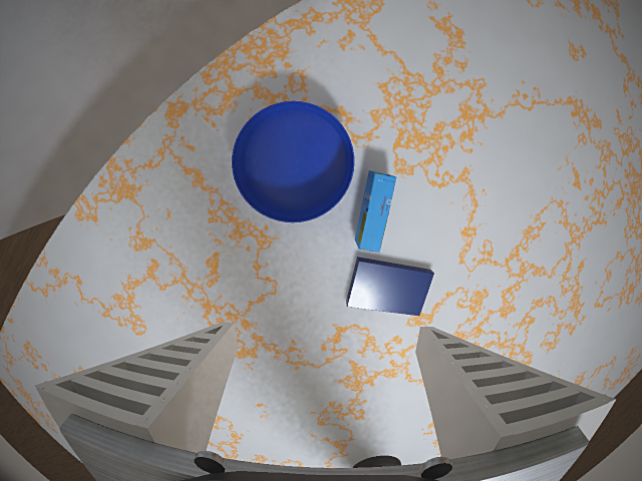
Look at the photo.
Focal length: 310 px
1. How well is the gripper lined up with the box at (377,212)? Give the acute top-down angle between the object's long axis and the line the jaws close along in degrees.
81
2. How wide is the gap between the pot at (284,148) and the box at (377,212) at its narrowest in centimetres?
2.1
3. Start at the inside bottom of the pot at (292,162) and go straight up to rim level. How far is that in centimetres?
3.7
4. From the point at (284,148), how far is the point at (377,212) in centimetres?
10.6
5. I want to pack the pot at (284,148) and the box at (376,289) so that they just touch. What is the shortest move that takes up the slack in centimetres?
6.7
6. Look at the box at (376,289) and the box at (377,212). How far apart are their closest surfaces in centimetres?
1.7
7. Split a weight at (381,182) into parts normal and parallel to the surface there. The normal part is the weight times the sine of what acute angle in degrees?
90
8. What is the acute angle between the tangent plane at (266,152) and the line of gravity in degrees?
90
